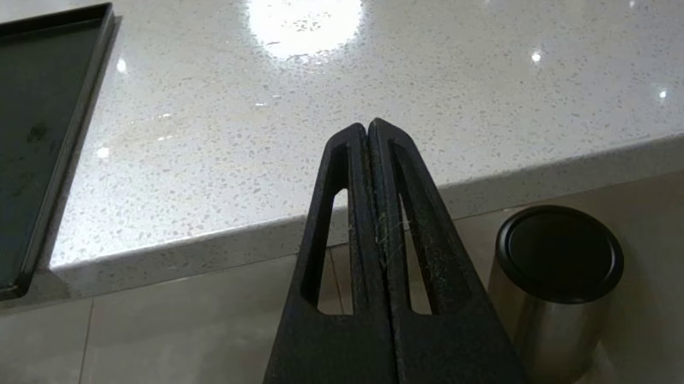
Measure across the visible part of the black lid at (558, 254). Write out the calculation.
True span ≈ 20.7 cm
Endpoints: (496, 254), (622, 254)
Apparent span = 622 − 496 = 126 px
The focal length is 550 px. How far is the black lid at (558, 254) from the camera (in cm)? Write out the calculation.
Distance from the camera = focal length × true span ÷ apparent span = 550 × 20.7 ÷ 126 = 90.4 cm
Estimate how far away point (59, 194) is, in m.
0.408
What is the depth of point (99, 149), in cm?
44.1
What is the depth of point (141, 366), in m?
1.268
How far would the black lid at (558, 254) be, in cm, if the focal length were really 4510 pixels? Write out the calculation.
Distance from the camera = focal length × true span ÷ apparent span = 4510 × 20.7 ÷ 126 = 740.9 cm
